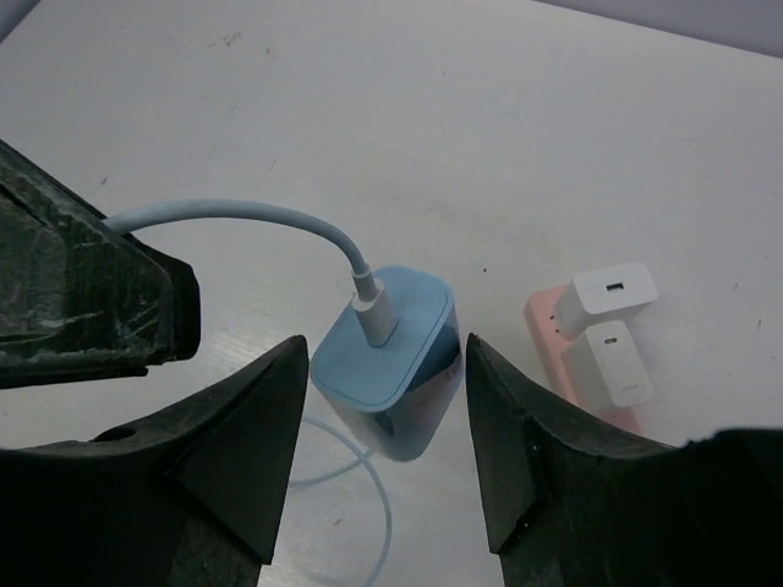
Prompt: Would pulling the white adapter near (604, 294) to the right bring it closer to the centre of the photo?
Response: no

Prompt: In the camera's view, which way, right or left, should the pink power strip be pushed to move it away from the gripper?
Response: right

